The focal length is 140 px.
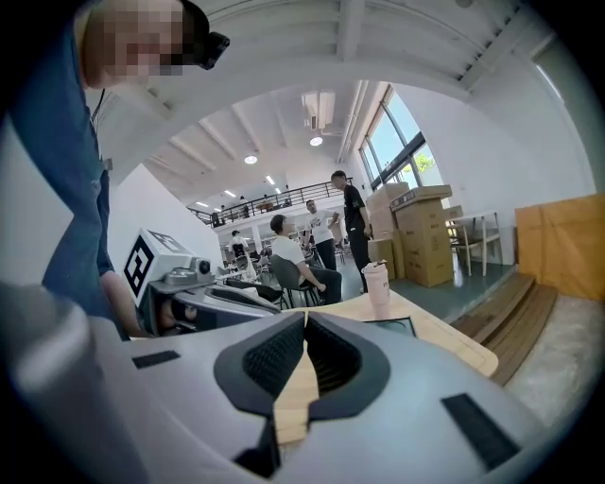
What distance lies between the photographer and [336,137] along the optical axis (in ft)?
19.400

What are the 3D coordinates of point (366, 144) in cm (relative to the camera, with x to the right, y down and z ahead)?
(272.7, -431.1, 528.9)

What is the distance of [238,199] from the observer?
24.225 ft

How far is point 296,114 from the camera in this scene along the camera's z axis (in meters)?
4.482

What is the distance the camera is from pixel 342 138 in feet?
17.681

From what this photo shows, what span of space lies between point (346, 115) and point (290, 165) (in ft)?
11.334

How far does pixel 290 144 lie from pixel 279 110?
82.29 inches

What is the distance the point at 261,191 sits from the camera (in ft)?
23.812

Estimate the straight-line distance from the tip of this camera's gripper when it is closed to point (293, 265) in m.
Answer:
1.406

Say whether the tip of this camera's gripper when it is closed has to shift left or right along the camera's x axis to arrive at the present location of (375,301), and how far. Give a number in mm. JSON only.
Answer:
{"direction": "right", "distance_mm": 313}

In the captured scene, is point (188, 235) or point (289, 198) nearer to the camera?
point (188, 235)

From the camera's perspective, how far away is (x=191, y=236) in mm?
3590

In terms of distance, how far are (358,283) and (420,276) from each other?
1278mm

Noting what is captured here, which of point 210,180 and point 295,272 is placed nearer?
point 295,272

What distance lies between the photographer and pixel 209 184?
656.1 cm

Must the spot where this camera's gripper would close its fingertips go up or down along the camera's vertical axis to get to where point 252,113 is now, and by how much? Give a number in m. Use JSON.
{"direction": "up", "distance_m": 4.849}

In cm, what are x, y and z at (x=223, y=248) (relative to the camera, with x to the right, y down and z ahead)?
(-410.6, 32.8, 666.7)

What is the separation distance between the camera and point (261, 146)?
19.570ft

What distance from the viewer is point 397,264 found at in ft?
6.856

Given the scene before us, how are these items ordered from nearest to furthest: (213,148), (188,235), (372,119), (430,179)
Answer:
(430,179)
(188,235)
(372,119)
(213,148)

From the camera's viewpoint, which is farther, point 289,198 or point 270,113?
point 289,198

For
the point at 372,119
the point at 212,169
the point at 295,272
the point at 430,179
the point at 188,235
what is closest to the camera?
the point at 295,272

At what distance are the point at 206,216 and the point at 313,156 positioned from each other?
6855 millimetres

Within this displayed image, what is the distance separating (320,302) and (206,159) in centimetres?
802.2

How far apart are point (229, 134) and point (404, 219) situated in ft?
23.002

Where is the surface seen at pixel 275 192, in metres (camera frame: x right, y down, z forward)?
(-1.547, -2.641, 7.314)

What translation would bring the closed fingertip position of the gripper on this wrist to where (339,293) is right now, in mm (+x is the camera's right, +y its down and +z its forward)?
(435, 576, 1539)
